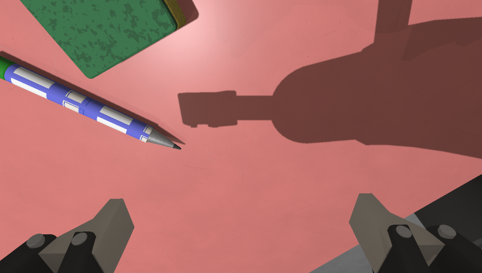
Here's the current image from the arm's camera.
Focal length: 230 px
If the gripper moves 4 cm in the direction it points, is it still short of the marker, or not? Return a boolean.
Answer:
true
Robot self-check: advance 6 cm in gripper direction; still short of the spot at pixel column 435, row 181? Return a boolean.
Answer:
true
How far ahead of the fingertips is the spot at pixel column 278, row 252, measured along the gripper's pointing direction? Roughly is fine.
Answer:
9 cm
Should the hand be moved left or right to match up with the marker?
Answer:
left
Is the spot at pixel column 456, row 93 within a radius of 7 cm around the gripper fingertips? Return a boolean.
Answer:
false
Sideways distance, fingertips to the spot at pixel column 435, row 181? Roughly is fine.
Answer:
18 cm to the right
